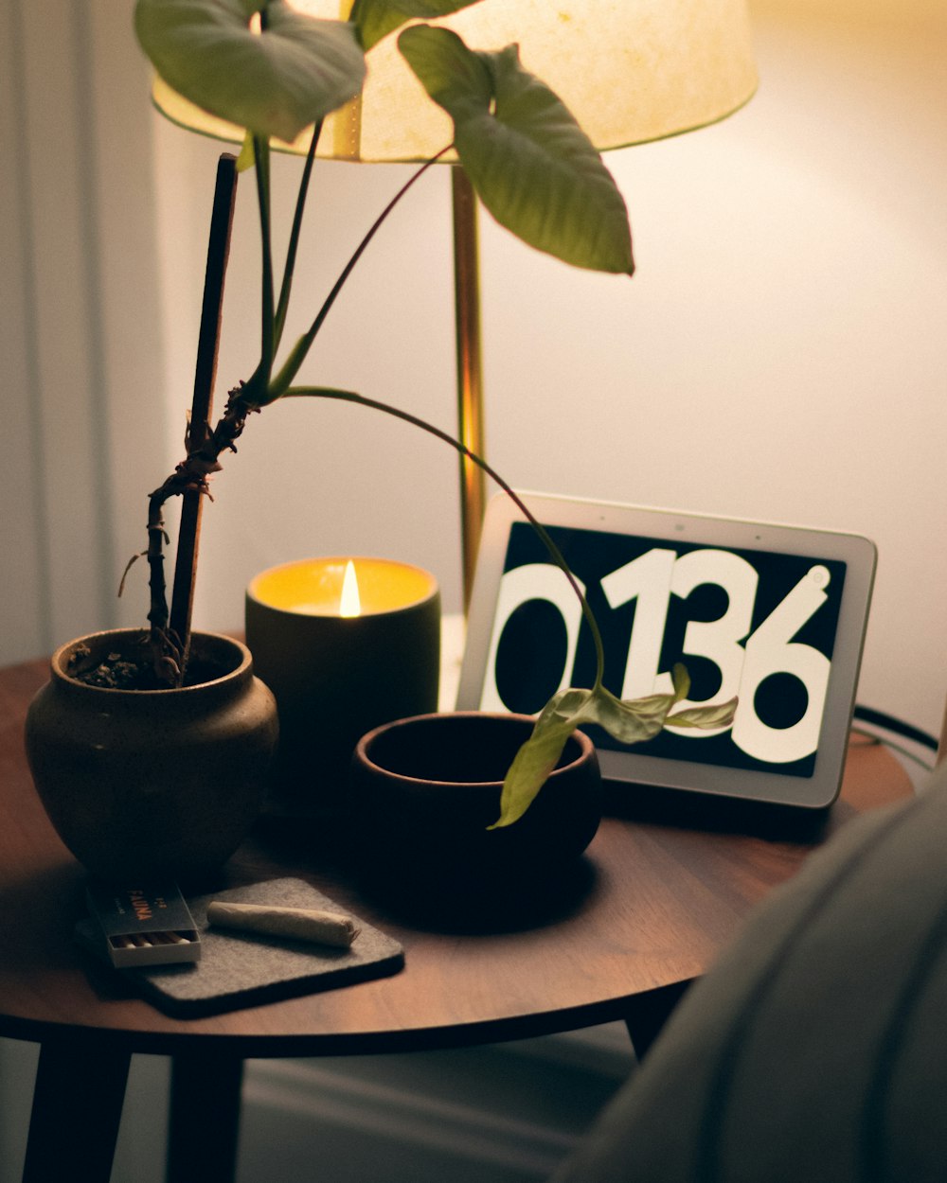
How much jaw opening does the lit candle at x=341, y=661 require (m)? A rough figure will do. Looks like 0.08 meters.
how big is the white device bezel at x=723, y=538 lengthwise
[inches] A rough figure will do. around 7 inches
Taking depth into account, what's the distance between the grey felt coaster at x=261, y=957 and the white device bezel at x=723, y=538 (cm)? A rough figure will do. About 29 centimeters.
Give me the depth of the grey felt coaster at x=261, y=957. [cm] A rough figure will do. I'd estimate 73 centimeters.
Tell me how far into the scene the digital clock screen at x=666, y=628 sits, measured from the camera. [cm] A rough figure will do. Estimated at 89 centimeters.
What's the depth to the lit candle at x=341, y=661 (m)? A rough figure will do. Somewhere near 0.84 meters.
